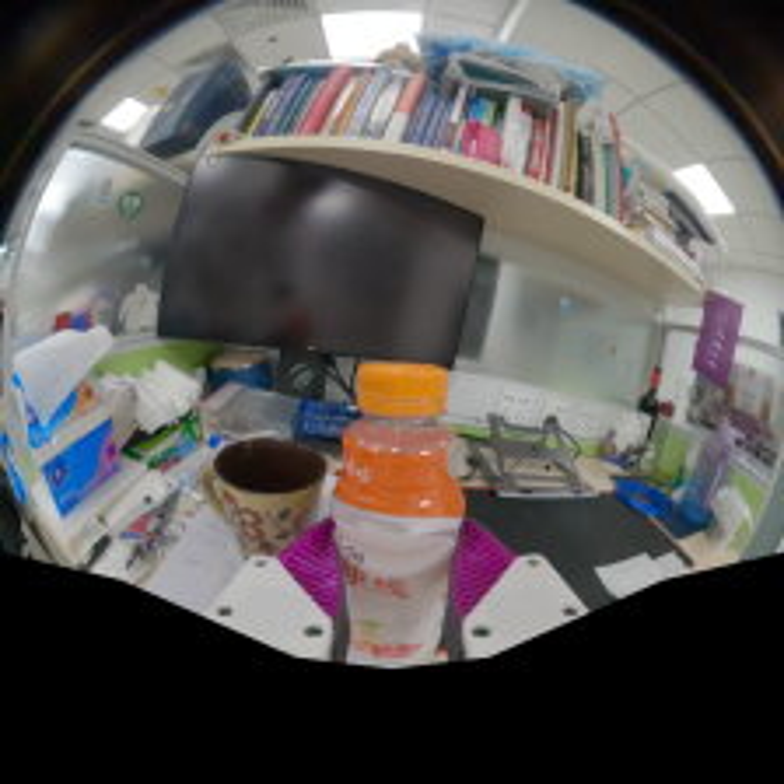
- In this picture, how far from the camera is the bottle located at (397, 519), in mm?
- The bottle located at (397, 519) sits 98 mm from the camera.
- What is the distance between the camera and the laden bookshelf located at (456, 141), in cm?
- The laden bookshelf located at (456, 141) appears at a camera distance of 37.6 cm.
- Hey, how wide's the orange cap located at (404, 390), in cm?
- The span of the orange cap located at (404, 390) from edge to edge is 1.7 cm.
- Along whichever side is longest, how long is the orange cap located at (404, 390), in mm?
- From one end to the other, the orange cap located at (404, 390) is roughly 31 mm.
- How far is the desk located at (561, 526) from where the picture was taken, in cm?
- The distance from the camera to the desk located at (561, 526) is 37.3 cm.
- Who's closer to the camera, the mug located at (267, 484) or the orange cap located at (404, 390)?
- From the camera's viewpoint, the closer of the mug located at (267, 484) and the orange cap located at (404, 390) is the orange cap.
